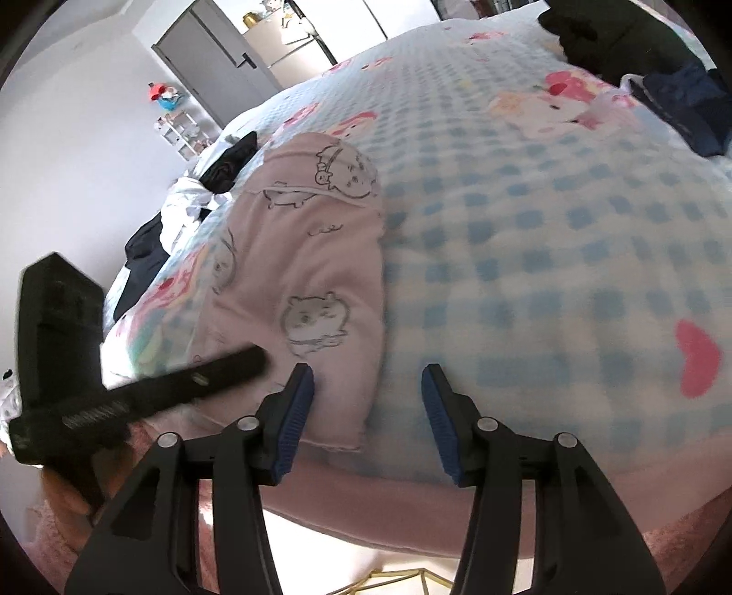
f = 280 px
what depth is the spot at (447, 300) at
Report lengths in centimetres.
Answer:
12.9 cm.
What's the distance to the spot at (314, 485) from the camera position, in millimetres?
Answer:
117 mm.
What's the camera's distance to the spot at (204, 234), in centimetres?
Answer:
38.2 cm.
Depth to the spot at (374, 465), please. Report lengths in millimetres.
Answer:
107 mm.
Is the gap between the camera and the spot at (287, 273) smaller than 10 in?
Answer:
Yes.
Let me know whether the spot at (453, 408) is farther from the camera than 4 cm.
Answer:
Yes.
